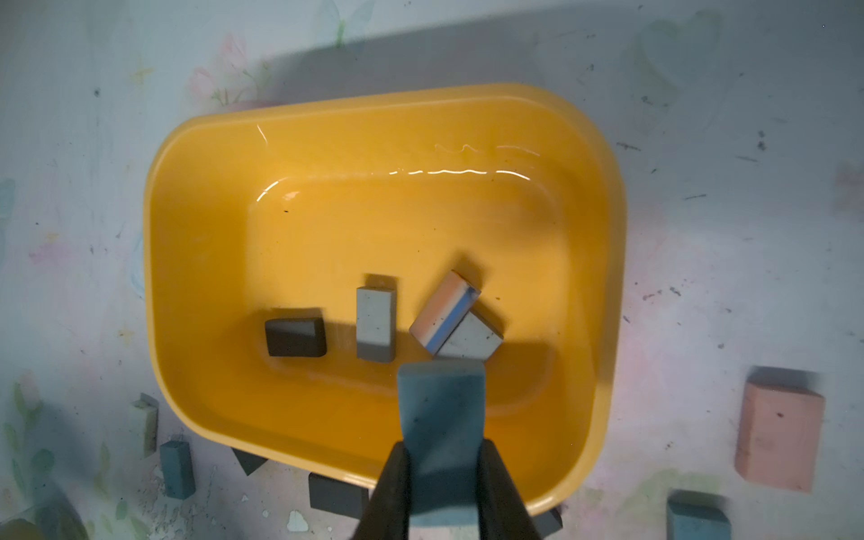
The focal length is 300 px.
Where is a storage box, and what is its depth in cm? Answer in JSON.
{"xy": [154, 262], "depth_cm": 17.7}
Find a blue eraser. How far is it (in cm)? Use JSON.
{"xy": [441, 407], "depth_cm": 8.4}
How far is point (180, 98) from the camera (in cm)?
25.4
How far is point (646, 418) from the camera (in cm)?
16.8
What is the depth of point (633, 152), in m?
0.16
